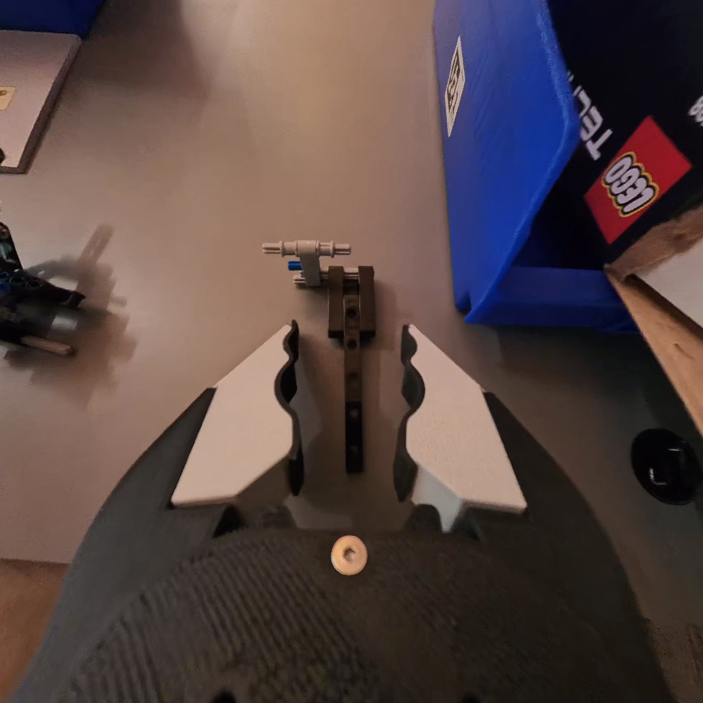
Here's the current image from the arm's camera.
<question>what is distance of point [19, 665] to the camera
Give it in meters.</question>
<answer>About 0.141 meters</answer>
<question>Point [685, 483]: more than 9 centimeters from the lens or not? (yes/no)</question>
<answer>Yes</answer>
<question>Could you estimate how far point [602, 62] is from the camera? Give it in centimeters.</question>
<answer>About 12.0 centimeters</answer>
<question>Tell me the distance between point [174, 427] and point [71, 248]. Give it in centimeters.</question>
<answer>About 16.7 centimeters</answer>
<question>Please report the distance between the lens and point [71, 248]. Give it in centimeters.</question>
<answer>About 17.0 centimeters</answer>
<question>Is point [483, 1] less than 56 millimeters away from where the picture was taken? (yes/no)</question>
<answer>No</answer>
